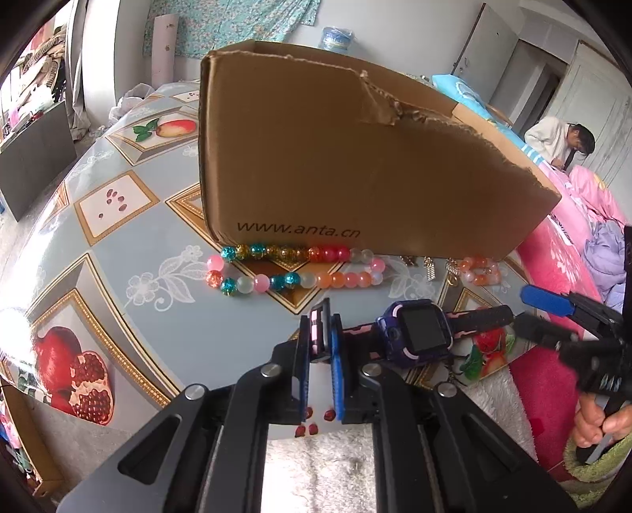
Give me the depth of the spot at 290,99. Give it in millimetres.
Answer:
approx. 80 millimetres
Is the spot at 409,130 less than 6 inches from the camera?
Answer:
yes
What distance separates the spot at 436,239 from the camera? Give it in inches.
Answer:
approx. 6.9 inches
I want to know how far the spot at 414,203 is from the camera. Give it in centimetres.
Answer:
approx. 13.8 centimetres
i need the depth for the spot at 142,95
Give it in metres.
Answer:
approx. 1.018 metres
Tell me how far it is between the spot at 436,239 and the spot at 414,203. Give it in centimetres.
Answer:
approx. 5.3 centimetres
